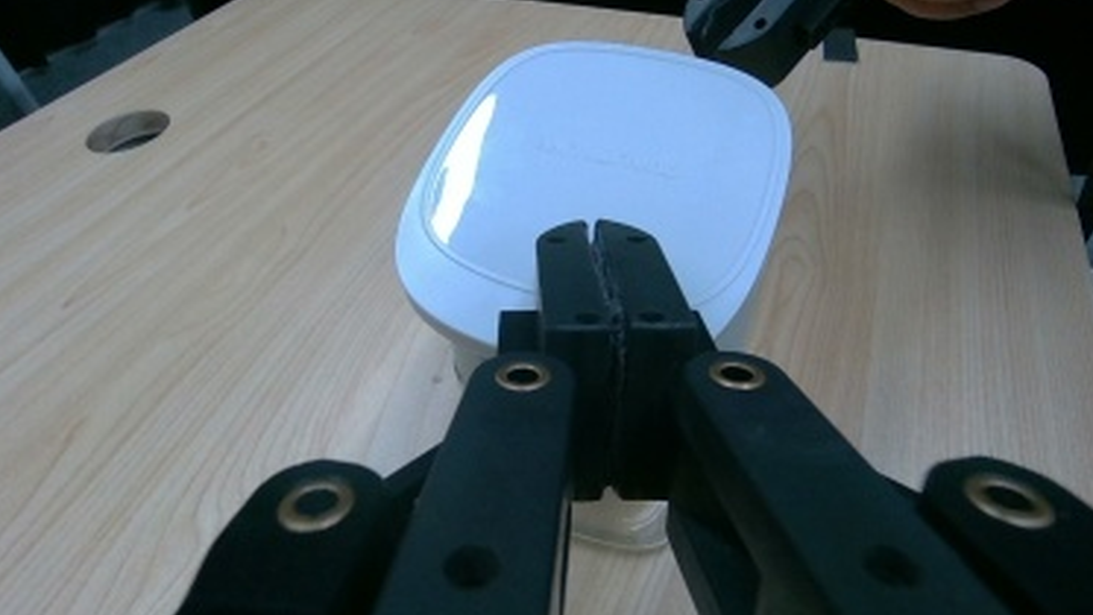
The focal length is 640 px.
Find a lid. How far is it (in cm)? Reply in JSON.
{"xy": [628, 133], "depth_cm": 15.3}
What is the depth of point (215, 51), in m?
0.475
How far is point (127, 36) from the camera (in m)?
2.002
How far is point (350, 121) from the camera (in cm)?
39.2
